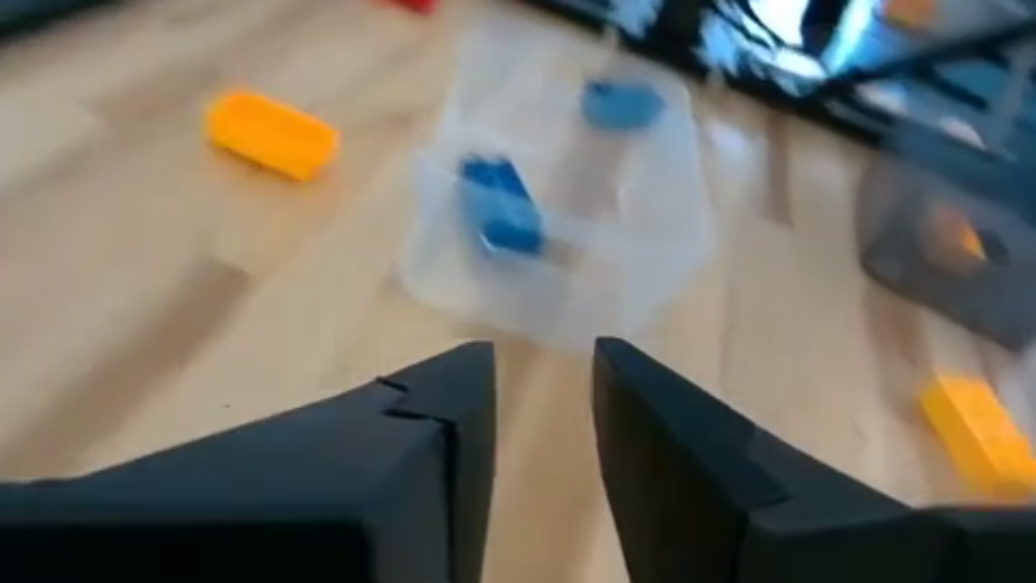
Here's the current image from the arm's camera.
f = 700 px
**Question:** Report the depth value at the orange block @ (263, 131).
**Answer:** 38.9cm

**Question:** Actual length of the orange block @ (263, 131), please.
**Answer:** 7.4cm

